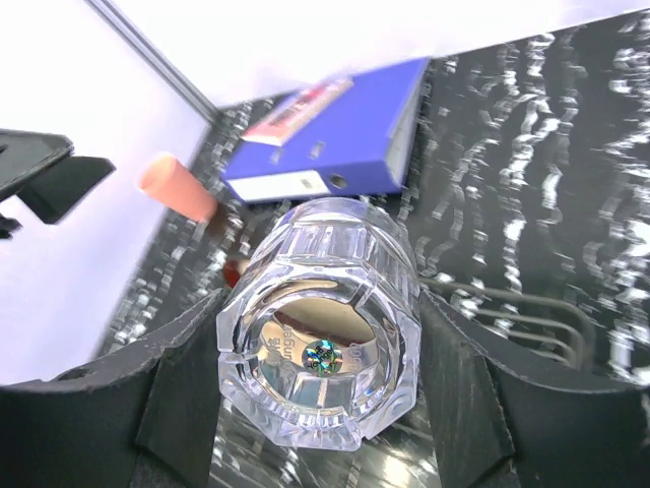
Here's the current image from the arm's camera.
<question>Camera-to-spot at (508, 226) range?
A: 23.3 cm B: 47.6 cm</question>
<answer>B</answer>
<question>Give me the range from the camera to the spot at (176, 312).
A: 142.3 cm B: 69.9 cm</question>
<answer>B</answer>
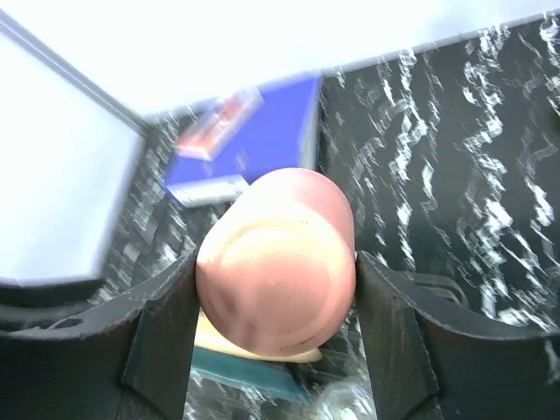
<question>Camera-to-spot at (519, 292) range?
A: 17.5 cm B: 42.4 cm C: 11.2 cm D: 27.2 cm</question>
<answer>B</answer>
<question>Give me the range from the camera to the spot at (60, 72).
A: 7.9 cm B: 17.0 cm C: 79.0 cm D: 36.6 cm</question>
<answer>C</answer>
